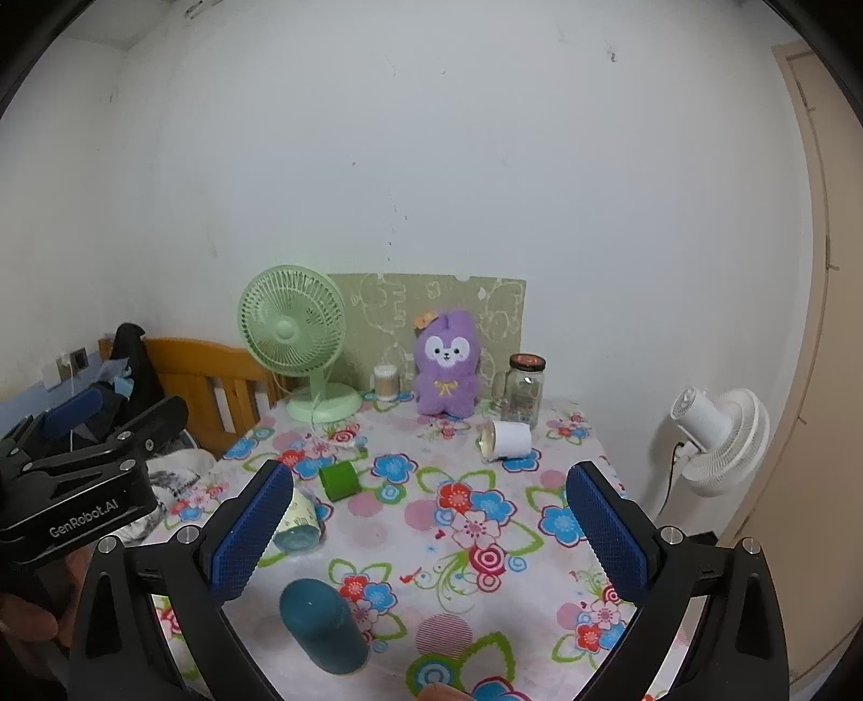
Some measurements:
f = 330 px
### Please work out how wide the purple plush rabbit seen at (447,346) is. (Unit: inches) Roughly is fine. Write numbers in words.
five inches

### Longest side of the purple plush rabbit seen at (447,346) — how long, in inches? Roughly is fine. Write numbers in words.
eight inches

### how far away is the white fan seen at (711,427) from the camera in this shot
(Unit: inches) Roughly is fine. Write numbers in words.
twenty-two inches

